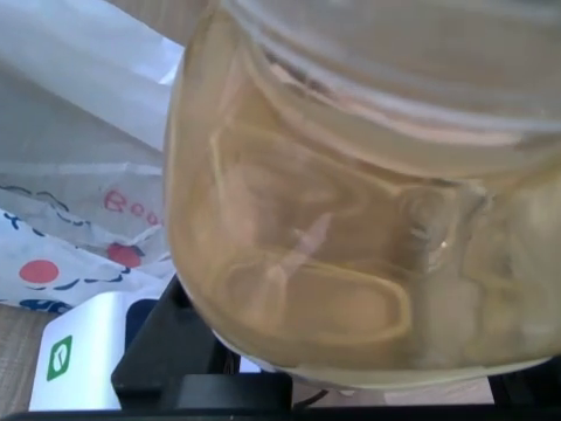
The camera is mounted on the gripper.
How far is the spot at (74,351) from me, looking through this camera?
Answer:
~19.8 centimetres
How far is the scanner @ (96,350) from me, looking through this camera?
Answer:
~19.5 centimetres
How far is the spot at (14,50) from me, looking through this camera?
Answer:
~28.0 centimetres
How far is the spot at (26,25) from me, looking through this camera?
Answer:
~27.4 centimetres
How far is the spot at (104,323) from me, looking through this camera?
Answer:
~20.4 centimetres
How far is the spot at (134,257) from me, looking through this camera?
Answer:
~29.8 centimetres
